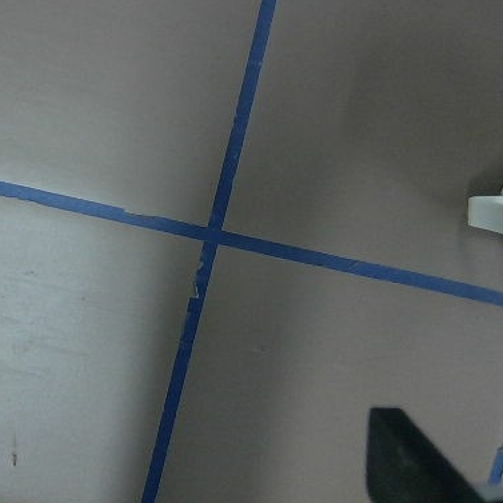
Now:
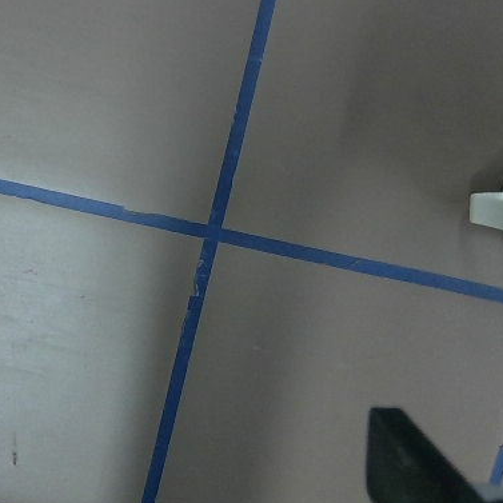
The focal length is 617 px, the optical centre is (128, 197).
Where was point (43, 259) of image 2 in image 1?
[43, 261]
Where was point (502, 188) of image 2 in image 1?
[500, 192]
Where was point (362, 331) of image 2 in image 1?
[360, 333]
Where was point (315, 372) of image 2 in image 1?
[314, 375]
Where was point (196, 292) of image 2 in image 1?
[196, 294]
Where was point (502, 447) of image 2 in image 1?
[500, 450]
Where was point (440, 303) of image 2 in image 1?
[439, 306]
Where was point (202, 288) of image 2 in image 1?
[201, 290]
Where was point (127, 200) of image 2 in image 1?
[127, 203]
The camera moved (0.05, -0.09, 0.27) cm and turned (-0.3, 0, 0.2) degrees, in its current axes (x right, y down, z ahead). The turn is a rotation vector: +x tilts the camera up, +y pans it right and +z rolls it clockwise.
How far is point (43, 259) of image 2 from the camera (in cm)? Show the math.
Same point in image 1: (43, 261)
Lens distortion: small
With the camera's turn undone = (43, 261) rotated by (0.3, 0, -0.2) degrees = (43, 258)
Shift in y = 258 - 259 = -1 px, too small to triangulate
Depth by eye ≈ 43.6 cm
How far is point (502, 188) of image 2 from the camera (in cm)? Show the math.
Same point in image 1: (500, 192)
Lens distortion: small
With the camera's turn undone = (500, 192) rotated by (0.3, 0, -0.2) degrees = (500, 187)
Shift in x = 500 - 502 = -2 px, too small to triangulate
Depth by eye ≈ 42.0 cm
